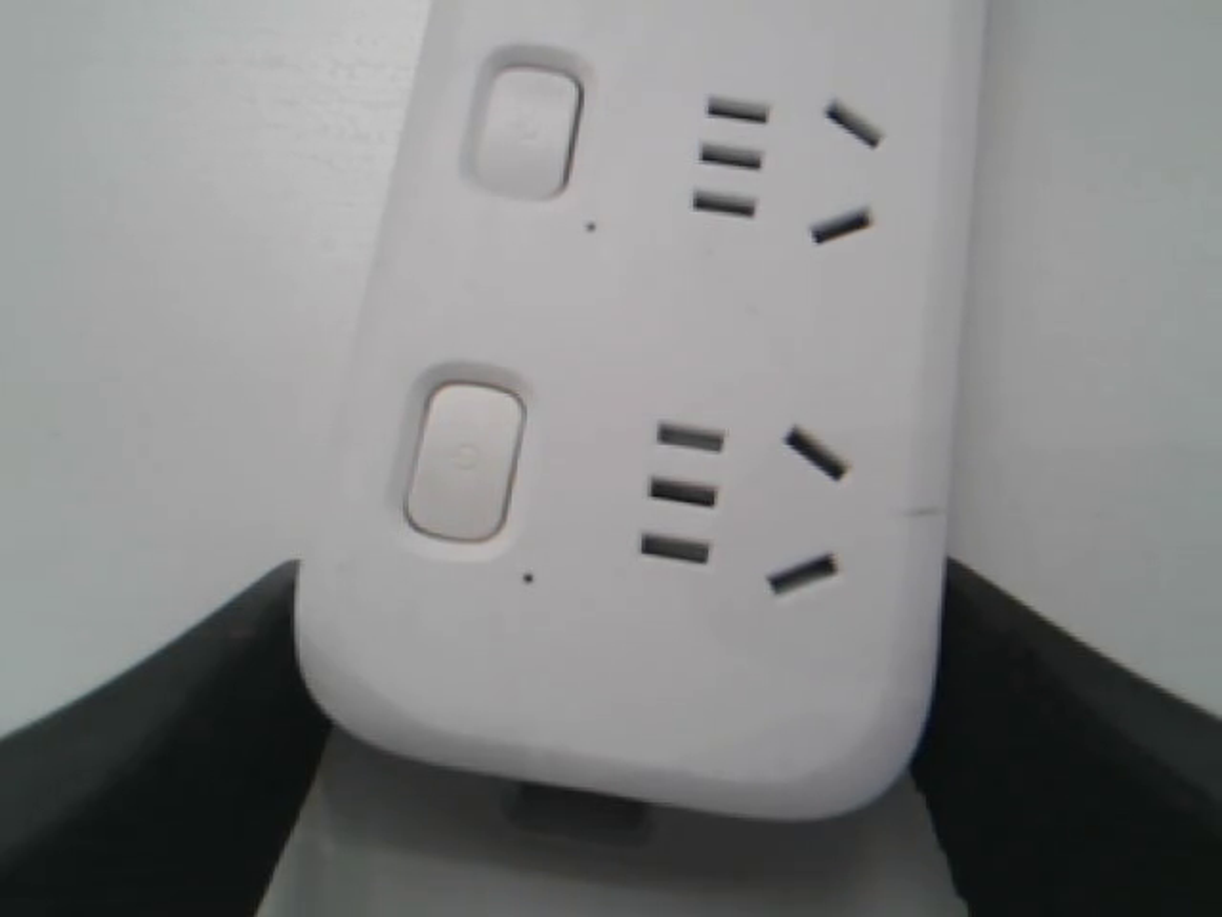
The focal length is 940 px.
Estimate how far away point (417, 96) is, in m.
0.111
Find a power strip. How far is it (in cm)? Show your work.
Location: (631, 690)
Edge pixels: (352, 373), (952, 415)
Span in the image = √((952 - 352)² + (415 - 373)²) = 601 px
True span ≈ 6.5 cm
Depth = focal length × true span / span in the image = 940 × 6.5 / 601 = 10.2 cm
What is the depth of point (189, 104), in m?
0.144
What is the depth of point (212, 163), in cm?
14.1
